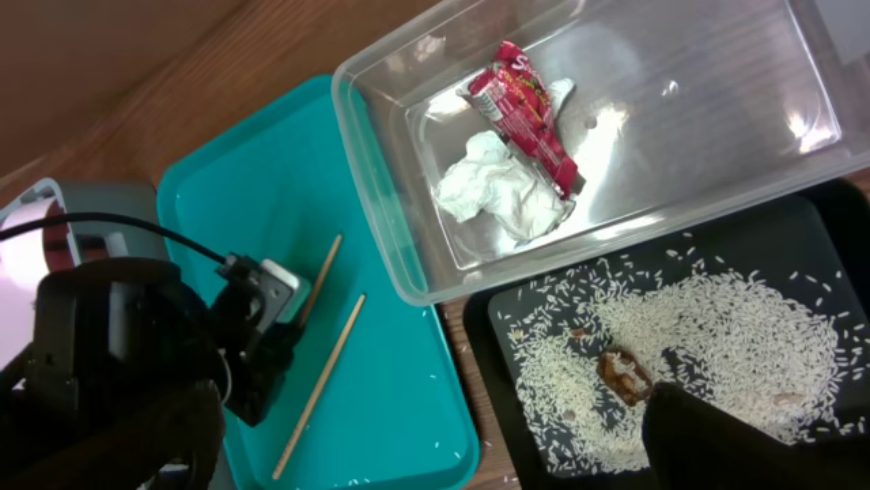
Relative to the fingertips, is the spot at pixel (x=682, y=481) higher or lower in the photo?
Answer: Lower.
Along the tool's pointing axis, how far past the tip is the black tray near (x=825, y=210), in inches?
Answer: 8.1 in.
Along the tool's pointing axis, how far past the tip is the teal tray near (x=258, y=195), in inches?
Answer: 15.2 in.
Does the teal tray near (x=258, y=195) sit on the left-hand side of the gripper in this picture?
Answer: Yes.
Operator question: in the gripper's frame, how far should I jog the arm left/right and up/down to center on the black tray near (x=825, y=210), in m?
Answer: Right: 0.264 m; down: 0.031 m.
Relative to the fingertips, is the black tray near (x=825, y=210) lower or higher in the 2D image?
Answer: Higher.
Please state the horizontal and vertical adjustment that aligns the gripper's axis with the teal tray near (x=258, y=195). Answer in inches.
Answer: Left: 7.5 in; down: 3.2 in.
